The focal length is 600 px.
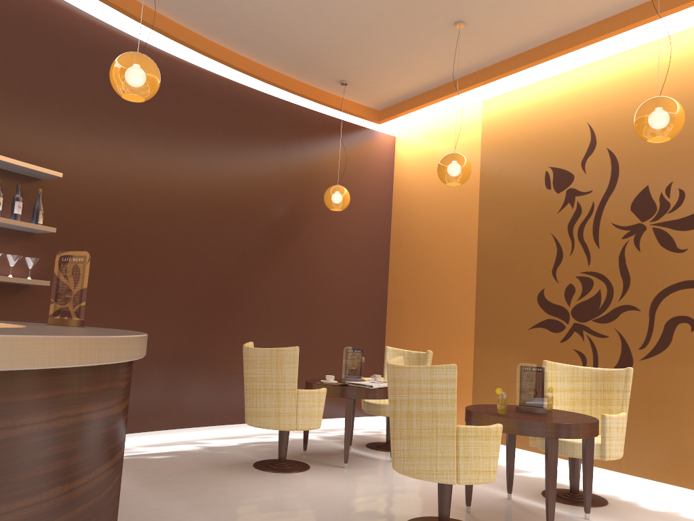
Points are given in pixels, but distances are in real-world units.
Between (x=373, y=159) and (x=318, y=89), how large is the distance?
4.04 ft

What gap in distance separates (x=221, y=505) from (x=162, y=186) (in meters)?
3.21

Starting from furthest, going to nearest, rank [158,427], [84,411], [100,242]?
[158,427]
[100,242]
[84,411]

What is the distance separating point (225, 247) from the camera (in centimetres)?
642

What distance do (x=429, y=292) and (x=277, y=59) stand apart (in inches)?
125

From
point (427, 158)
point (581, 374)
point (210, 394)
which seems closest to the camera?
point (581, 374)

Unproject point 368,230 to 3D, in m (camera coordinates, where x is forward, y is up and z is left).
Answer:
(7.76, 0.38, -0.28)

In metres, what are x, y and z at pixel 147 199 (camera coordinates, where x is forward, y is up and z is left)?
(5.76, 0.58, 1.91)

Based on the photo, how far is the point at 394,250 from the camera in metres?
7.88

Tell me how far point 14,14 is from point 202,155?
2.07m

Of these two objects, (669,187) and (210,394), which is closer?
(669,187)

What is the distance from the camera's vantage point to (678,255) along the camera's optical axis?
495 centimetres

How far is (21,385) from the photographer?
1.80m

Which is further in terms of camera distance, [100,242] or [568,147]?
[568,147]

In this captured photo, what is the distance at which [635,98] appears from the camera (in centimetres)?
542

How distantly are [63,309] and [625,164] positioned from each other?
4.72 metres

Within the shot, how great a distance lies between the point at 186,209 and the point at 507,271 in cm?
339

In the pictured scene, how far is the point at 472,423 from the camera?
4.02m

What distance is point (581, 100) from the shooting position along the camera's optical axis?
19.3ft

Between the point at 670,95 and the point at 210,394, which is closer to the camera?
the point at 670,95

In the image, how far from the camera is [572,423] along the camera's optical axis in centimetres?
373

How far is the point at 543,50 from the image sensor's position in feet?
18.9

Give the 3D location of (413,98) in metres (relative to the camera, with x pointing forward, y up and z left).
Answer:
(7.25, 1.95, -0.80)
